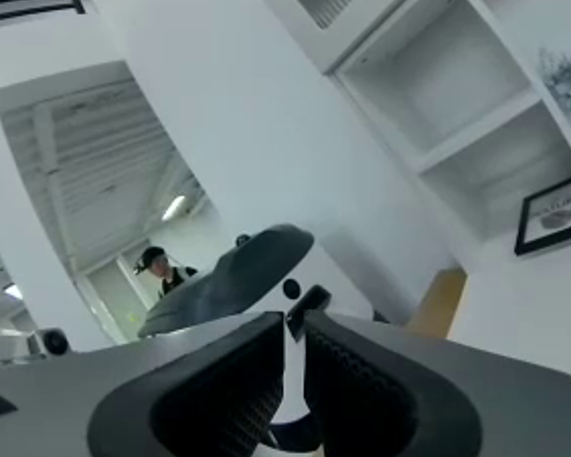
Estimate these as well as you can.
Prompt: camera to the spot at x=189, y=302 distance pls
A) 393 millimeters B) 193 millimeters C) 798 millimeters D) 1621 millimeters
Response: C) 798 millimeters

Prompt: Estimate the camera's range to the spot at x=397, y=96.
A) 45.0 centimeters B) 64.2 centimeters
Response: B) 64.2 centimeters

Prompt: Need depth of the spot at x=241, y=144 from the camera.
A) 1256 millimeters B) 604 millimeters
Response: A) 1256 millimeters

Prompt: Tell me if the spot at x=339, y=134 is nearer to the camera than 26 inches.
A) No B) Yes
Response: A) No

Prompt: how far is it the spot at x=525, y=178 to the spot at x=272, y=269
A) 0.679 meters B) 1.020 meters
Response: A) 0.679 meters

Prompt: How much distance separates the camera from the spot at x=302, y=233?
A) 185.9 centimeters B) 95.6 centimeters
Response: B) 95.6 centimeters

